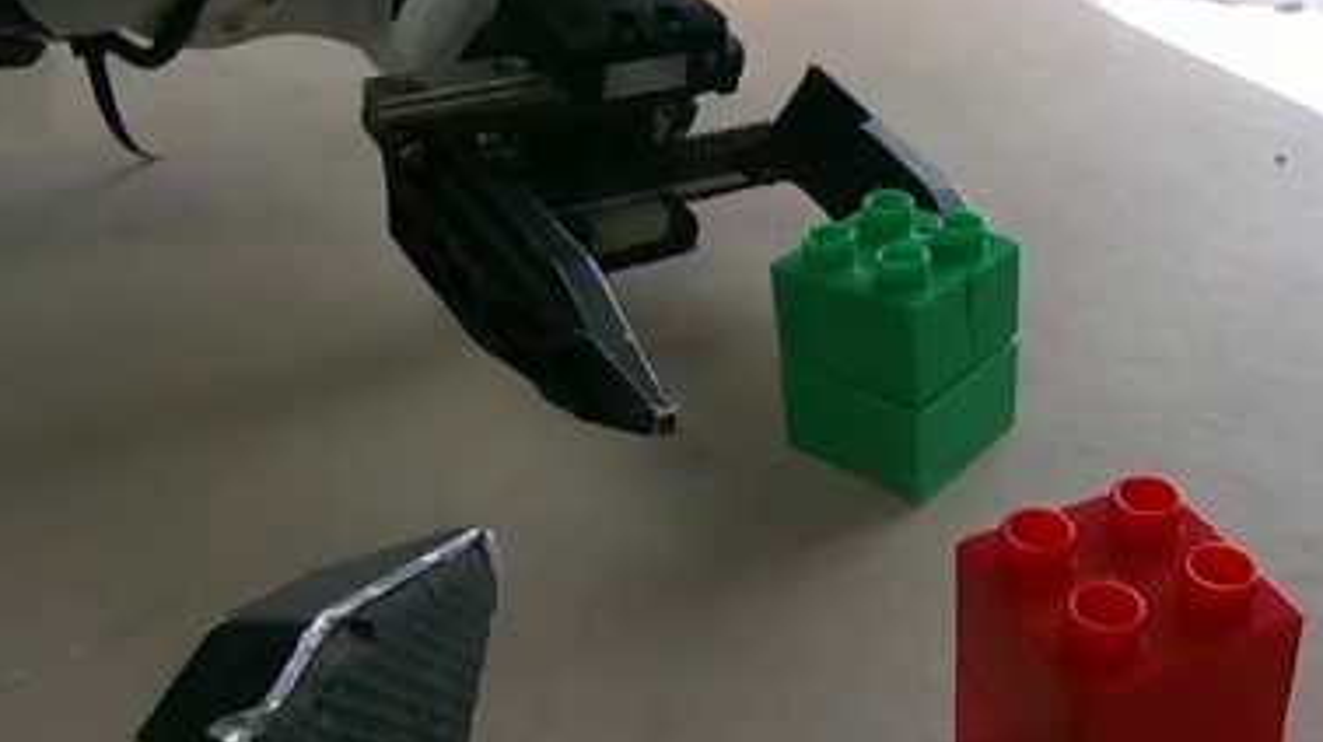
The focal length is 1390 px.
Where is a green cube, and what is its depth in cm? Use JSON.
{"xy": [894, 299], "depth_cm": 22.2}
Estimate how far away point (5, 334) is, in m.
0.30
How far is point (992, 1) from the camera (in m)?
0.46
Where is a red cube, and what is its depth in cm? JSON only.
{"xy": [1128, 642], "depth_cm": 15.5}
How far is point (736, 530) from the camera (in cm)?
23.9
